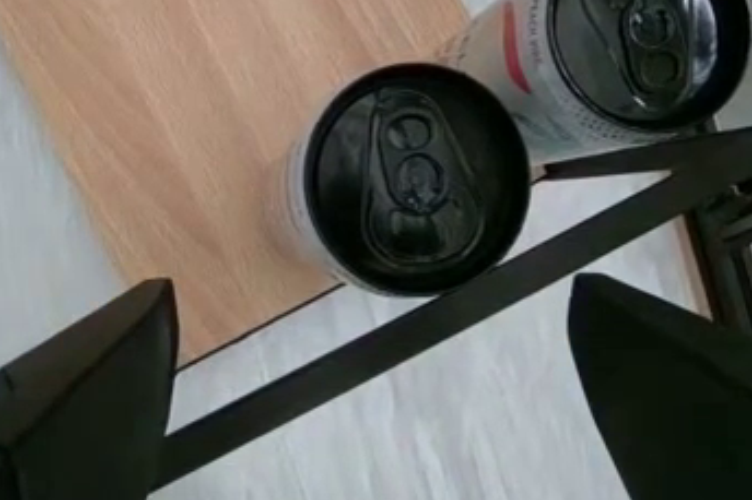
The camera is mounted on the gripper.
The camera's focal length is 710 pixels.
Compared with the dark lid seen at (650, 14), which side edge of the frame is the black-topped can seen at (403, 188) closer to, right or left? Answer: Left.
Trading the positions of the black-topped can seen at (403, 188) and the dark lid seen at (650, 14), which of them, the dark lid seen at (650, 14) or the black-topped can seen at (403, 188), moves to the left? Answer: The dark lid.
